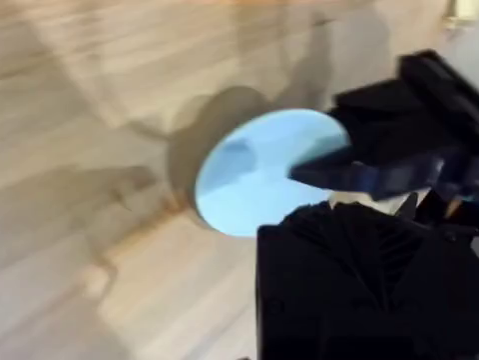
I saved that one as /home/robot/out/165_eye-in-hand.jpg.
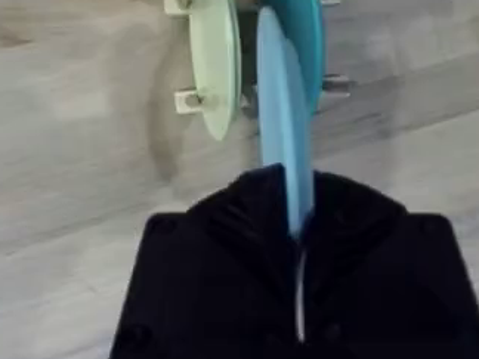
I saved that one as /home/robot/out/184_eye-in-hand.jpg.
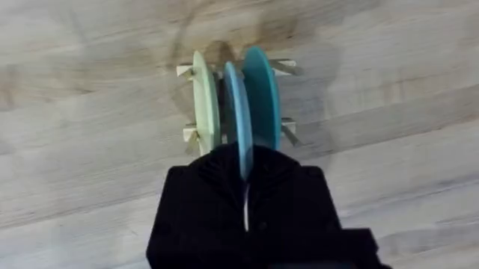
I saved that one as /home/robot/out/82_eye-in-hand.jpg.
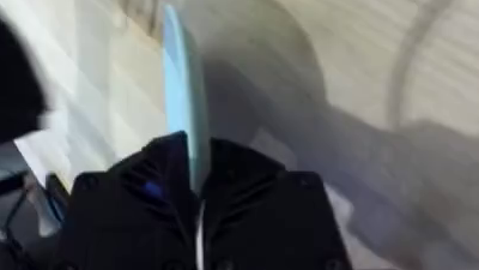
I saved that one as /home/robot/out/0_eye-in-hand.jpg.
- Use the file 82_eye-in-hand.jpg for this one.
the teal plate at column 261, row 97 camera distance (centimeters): 22
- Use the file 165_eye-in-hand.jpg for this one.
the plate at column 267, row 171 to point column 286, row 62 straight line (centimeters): 10
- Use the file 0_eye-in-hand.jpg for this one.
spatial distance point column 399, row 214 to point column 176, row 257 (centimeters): 10
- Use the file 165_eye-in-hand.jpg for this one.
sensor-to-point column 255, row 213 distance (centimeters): 28
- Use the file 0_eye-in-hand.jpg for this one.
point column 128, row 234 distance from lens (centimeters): 14
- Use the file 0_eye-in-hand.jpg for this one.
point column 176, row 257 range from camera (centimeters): 14
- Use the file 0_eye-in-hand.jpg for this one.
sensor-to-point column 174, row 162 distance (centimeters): 17
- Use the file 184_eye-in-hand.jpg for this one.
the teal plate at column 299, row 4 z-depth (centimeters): 30
